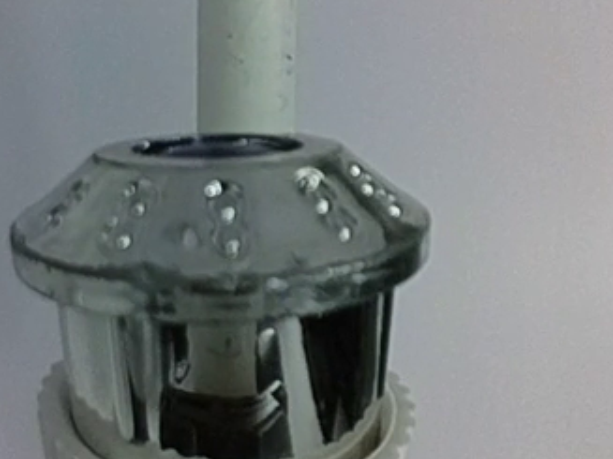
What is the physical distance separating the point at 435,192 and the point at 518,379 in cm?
18.2

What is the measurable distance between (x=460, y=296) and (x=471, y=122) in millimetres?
148

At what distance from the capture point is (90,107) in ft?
1.551

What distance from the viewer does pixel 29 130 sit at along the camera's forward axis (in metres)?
0.463

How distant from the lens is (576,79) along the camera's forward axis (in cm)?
57.1

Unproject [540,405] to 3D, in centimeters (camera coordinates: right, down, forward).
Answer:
(21.4, 16.0, 54.9)

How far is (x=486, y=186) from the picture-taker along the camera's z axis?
54.3 centimetres

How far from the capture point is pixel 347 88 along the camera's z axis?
518mm

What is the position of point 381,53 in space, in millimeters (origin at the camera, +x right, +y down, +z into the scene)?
(64, -146, 526)

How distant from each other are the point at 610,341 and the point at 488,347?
13.7cm

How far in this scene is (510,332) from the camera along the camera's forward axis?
0.544 metres

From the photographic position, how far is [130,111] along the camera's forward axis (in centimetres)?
47.9

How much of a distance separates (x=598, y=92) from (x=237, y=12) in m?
0.525

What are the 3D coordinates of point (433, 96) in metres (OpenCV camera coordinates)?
(0.109, -0.111, 0.535)

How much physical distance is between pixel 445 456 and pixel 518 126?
0.293 m

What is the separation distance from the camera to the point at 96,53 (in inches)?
18.69

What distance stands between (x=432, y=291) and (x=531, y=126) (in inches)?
6.91

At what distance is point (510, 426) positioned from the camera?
541 mm
